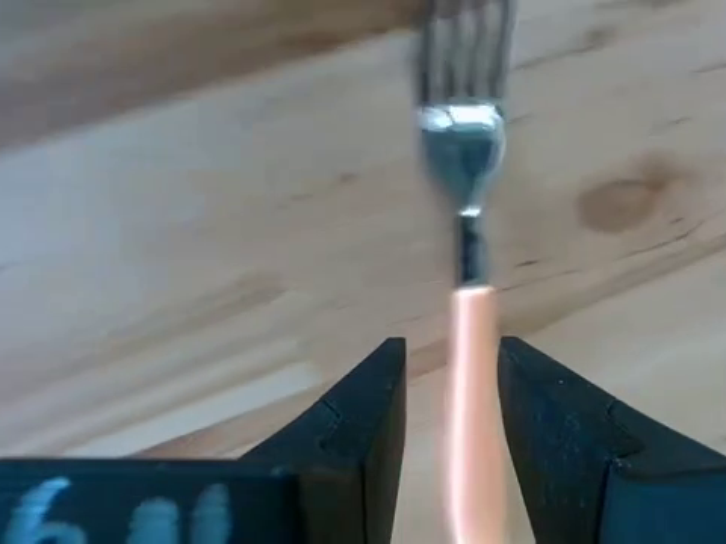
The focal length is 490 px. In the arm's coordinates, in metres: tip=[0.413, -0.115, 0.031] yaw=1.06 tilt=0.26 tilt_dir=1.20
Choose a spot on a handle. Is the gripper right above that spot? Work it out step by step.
Handle: pixel (466, 363)
Spot straight below the gripper: (412, 297)
Offset right in the image ≈ 0.017 m
Offset up in the image ≈ -0.022 m
Image right, in the arm's axes = (cos(yaw), sin(yaw)) = (cos(1.06), sin(1.06)) = (0.489, 0.872)
Image up, in the arm's axes = (-sin(yaw), cos(yaw)) = (-0.872, 0.489)
Move = offset right · image right + offset up · image up = 0.017 · (0.489, 0.872) + (-0.022) · (-0.872, 0.489) = (0.027, 0.004) m
New position = tip + move = (0.413, -0.115) + (0.027, 0.004) = (0.440, -0.111) m
Distance to move = √(0.027² + 0.004²) = 0.027 m
Lined up (within 0.02 m)? 0.027 ≥ 0.02, so no
